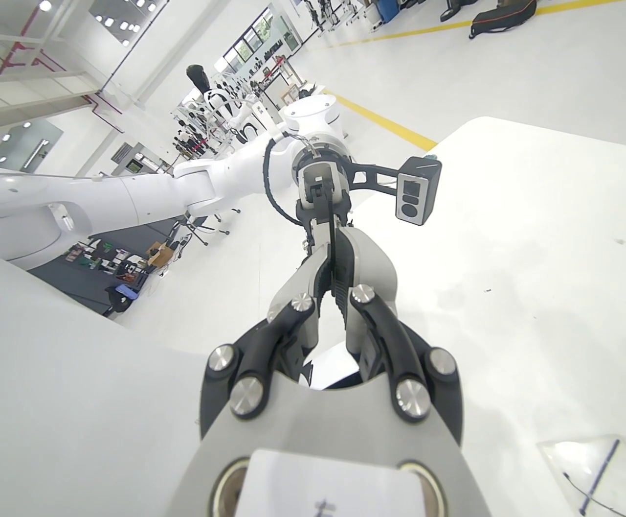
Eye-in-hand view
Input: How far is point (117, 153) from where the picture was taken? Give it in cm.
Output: 566.3 centimeters
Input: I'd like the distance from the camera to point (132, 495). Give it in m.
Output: 0.204 meters
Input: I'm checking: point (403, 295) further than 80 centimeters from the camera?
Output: no
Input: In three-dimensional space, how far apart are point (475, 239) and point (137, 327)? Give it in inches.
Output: 174.2 inches
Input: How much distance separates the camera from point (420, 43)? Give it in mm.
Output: 2921 millimeters
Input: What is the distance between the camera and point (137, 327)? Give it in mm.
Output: 3249 millimeters
